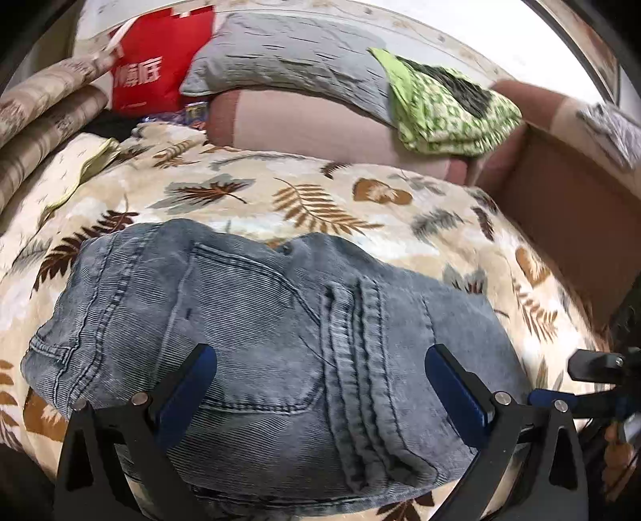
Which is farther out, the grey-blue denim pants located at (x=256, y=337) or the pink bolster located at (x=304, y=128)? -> The pink bolster.
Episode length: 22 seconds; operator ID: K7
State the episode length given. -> 22 seconds
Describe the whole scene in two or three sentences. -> Folded denim rests on a beige, leaf-printed fabric in the foreground, with dark gripper jaws reaching in from both lower corners. Behind it are a grey pillow, a pinkish-brown bolster, a green patterned cloth and a red bag. More patterned fabric is piled along the left side.
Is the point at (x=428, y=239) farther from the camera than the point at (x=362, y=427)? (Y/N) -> Y.
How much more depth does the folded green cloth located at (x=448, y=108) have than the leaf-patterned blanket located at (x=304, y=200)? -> 0.106 m.
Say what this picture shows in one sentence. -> A folded pair of grey-blue jeans lies on leaf-printed fabric between two dark gripper jaws, with cushions and other cloths behind it.
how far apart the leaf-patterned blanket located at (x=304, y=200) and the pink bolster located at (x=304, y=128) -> 0.333 m.
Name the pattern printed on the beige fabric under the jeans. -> Leaves, mostly brown and grey
